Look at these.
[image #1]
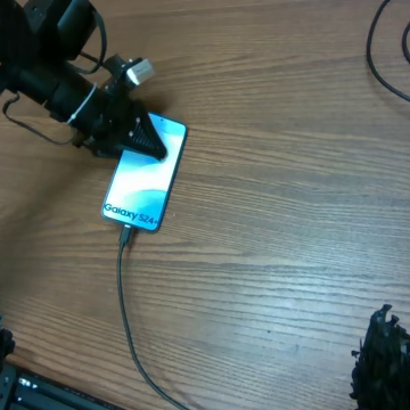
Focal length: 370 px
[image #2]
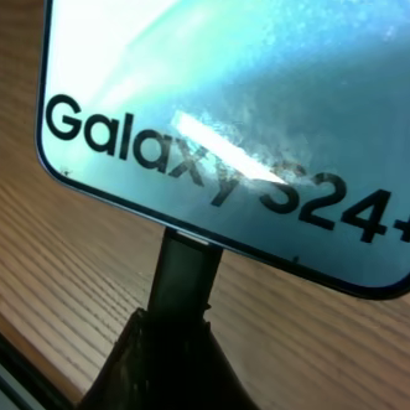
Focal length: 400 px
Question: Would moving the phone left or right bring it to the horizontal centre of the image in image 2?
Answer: Left.

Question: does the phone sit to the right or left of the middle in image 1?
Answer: Left.

